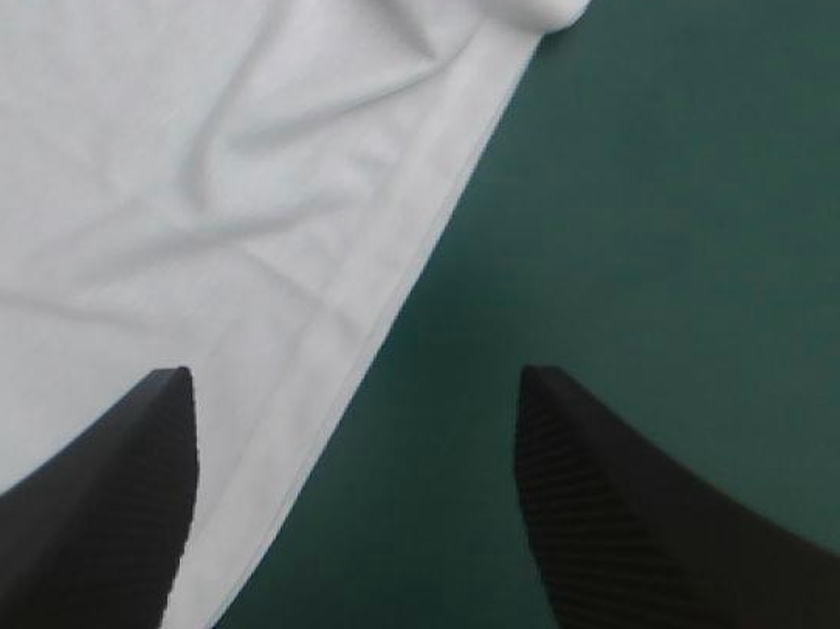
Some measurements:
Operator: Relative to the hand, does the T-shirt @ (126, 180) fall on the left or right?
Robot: Left for the T-shirt @ (126, 180).
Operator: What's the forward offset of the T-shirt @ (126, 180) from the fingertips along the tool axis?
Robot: 179 millimetres from the fingertips.
